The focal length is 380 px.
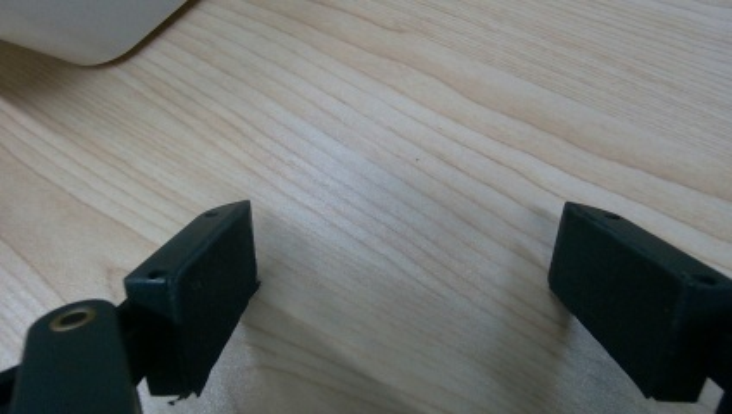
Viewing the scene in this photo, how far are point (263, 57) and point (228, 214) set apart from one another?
0.085 metres

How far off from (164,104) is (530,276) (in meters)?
0.131

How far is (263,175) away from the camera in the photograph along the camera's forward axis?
0.385 ft

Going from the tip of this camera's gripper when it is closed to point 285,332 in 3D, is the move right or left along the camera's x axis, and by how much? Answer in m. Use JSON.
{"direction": "left", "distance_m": 0.029}

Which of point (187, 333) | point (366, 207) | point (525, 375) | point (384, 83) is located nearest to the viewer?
point (187, 333)

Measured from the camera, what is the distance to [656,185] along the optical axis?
0.114 m

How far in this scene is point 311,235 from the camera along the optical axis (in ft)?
0.354

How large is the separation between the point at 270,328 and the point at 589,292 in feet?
0.243

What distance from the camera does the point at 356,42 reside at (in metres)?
0.145

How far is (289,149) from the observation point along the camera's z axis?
4.79 inches

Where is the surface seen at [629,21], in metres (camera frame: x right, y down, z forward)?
(0.106, -0.074, 0.149)

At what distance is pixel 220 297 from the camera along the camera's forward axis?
0.241ft

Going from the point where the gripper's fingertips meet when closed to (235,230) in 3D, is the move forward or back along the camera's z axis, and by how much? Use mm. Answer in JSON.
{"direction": "back", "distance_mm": 32}

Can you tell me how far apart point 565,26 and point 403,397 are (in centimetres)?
14.9

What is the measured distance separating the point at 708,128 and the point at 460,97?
0.270ft

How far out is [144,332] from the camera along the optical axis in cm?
6.0

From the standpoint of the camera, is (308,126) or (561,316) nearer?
(561,316)

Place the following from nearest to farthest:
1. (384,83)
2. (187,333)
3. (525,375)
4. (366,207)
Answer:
(187,333) < (525,375) < (366,207) < (384,83)

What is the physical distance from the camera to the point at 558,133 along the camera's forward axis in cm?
12.4

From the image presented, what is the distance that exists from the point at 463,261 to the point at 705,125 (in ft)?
0.324

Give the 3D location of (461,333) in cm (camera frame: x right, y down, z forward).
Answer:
(2.4, 3.2, 9.5)

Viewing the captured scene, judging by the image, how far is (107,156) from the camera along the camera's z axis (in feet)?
0.398

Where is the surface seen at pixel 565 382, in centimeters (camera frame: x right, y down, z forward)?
(4.8, 4.2, 8.9)

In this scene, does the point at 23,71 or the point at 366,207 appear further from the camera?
the point at 23,71

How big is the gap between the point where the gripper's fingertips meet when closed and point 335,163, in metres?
0.028

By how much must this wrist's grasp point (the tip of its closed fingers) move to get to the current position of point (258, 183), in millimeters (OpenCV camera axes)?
(-42, -14, 4)
